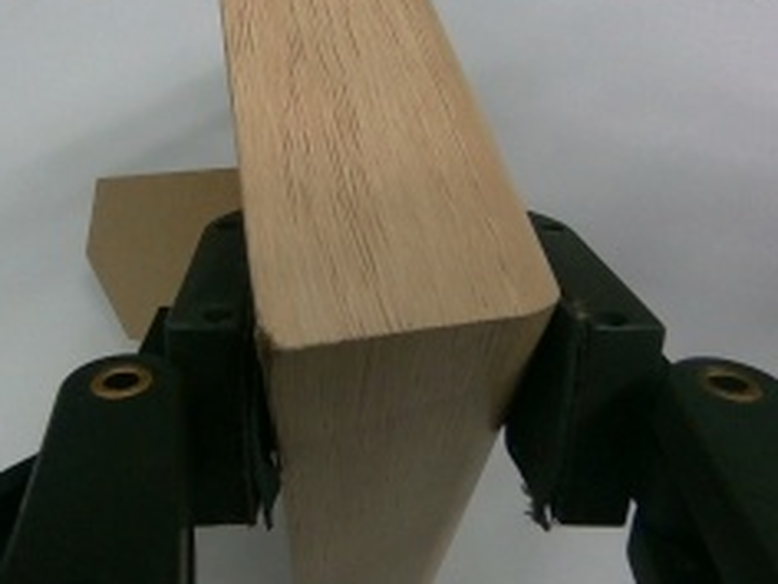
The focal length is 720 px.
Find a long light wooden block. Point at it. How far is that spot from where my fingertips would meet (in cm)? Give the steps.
Where the fingertips would meet: at (377, 292), depth ≈ 11.4 cm
Long light wooden block: at (407, 292), depth ≈ 6.3 cm
Ahead = object depth - fingertip depth = 6.3 - 11.4 = -5.1 cm
Right of the fingertips ≈ -0.2 cm
Down from the fingertips ≈ -0.3 cm
Straight-line distance = √(ahead² + right² + down²) = √((-5.1)² + (-0.2)² + (-0.3)²) = 5.1 cm
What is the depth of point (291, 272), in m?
0.064
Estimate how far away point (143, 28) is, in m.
0.294
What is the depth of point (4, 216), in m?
0.231
